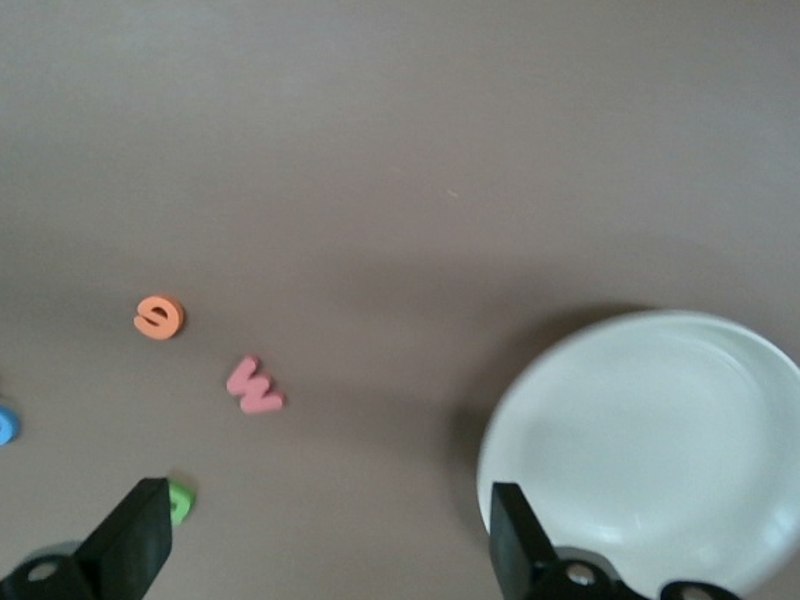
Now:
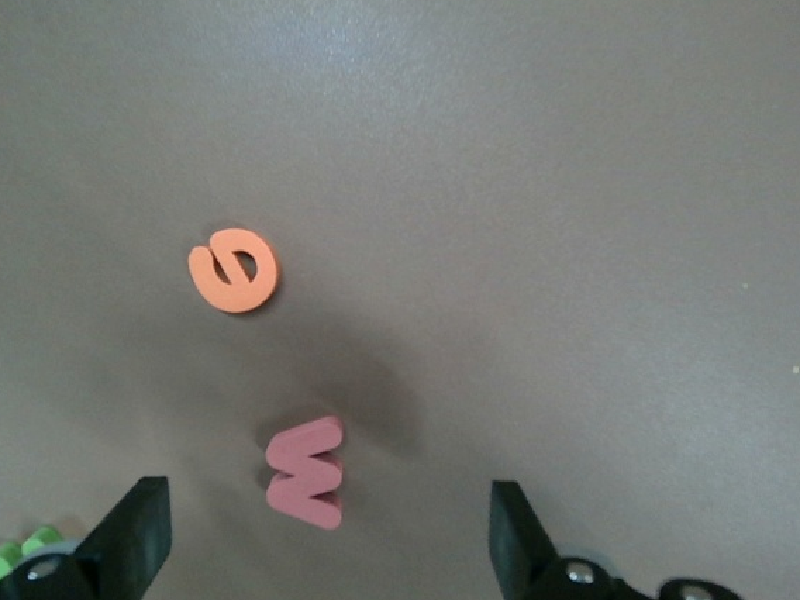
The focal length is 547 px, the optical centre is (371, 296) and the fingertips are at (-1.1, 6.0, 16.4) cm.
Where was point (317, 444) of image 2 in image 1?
[247, 372]
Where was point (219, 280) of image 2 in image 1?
[152, 326]
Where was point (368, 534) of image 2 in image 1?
[308, 400]
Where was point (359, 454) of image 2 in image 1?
[273, 364]
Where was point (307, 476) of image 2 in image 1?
[254, 389]
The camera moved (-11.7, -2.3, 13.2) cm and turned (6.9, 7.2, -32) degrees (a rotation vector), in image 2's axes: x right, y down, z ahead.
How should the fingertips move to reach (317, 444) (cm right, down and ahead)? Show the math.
Same point in image 1: (247, 372)
Lens distortion: small
With the camera's turn undone = (247, 372) rotated by (-6.9, -7.2, 32) degrees = (131, 340)
Parallax in x = 131 - 317 = -186 px
Pixels from centre = 131 - 371 = -240 px
Depth = (focal length × move right - pixels from centre × move ahead) / parallax = (547 × (-11.7) - (-240) × 13.2) / (-186) = (-6399.9 - (-3168)) / (-186) = -3231.9 / (-186) = 17.4 cm
Right of the camera = (x - centre x) × depth / focal length = (317 - 371) × 17.4 / 547 = -1.7 cm
Down from the camera = (y - centre y) × depth / focal length = (444 - 296) × 17.4 / 547 = 4.7 cm
Offset = (right, down, depth) - fingertips = (-1.7, 4.7, 17.4) - (-1.1, 6.0, 16.4) = (-0.6, -1.3, 1.0) cm
Between the fingers? maybe
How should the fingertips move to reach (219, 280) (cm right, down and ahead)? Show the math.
Same point in image 1: (152, 326)
Lens distortion: small
With the camera's turn undone = (152, 326) rotated by (-6.9, -7.2, 32) degrees = (71, 245)
Parallax in x = 71 - 219 = -148 px
Pixels from centre = 71 - 371 = -300 px
Depth = (focal length × move right - pixels from centre × move ahead) / parallax = (547 × (-11.7) - (-300) × 13.2) / (-148) = (-6399.9 - (-3960)) / (-148) = -2439.9 / (-148) = 16.5 cm
Right of the camera = (x - centre x) × depth / focal length = (219 - 371) × 16.5 / 547 = -4.6 cm
Down from the camera = (y - centre y) × depth / focal length = (280 - 296) × 16.5 / 547 = -0.5 cm
Offset = (right, down, depth) - fingertips = (-4.6, -0.5, 16.5) - (-1.1, 6.0, 16.4) = (-3.5, -6.5, 0.1) cm
Between the fingers? no
